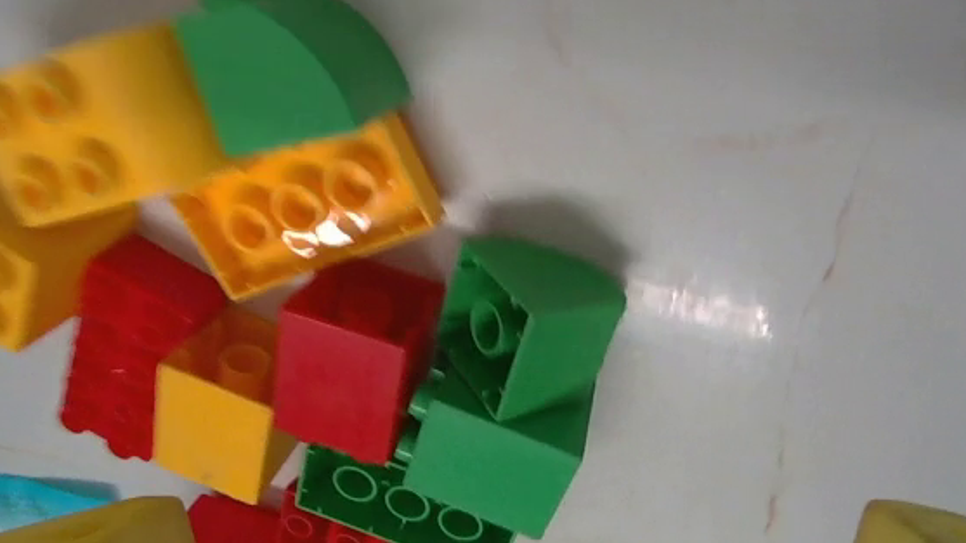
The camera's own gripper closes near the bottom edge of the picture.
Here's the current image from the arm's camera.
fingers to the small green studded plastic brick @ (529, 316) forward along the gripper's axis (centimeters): 5.7
